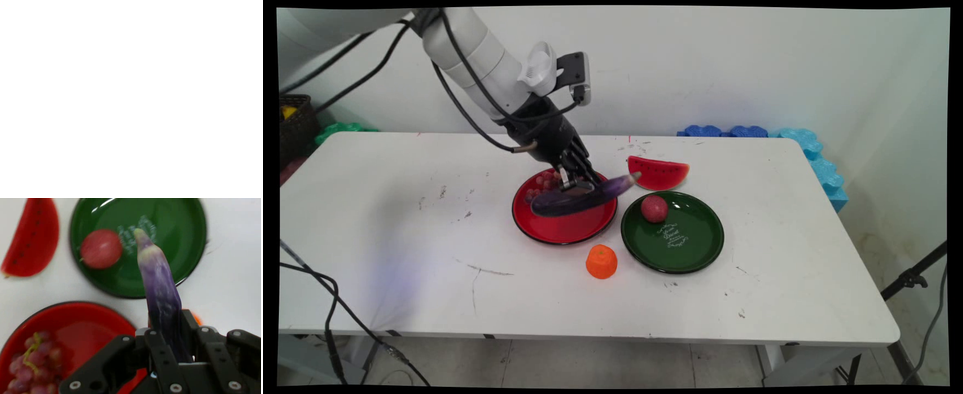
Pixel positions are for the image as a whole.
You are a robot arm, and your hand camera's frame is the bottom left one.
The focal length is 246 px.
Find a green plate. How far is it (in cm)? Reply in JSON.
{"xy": [179, 247], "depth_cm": 41.1}
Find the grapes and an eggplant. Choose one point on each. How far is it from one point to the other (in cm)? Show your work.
Grapes: pixel (34, 369), depth ≈ 34.1 cm
Eggplant: pixel (160, 292), depth ≈ 18.9 cm
Difference in the image plane ≈ 18.5 cm
Depth difference = 34.1 − 18.9 = 15.2 cm
Distance = √(difference in the image plane² + depth difference²) = √(18.5² + 15.2²) = 23.9 cm
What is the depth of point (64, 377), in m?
0.390
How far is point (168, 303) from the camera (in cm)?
18.9
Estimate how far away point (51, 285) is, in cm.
42.8
